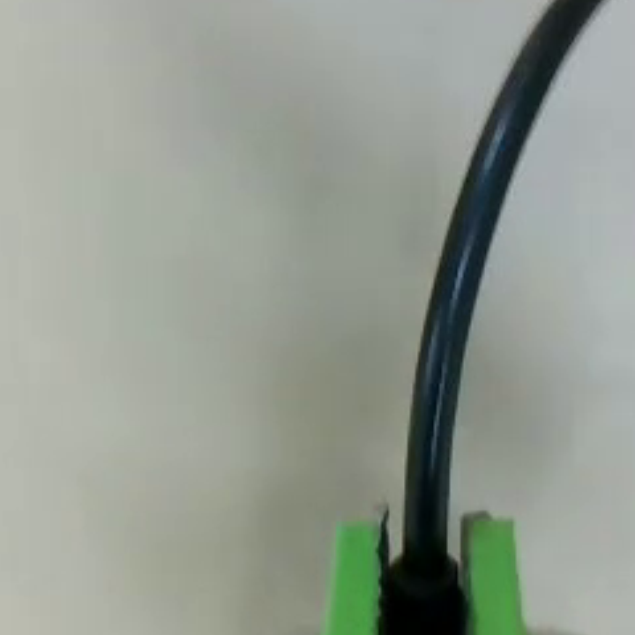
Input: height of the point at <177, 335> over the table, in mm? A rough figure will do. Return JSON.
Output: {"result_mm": 0}
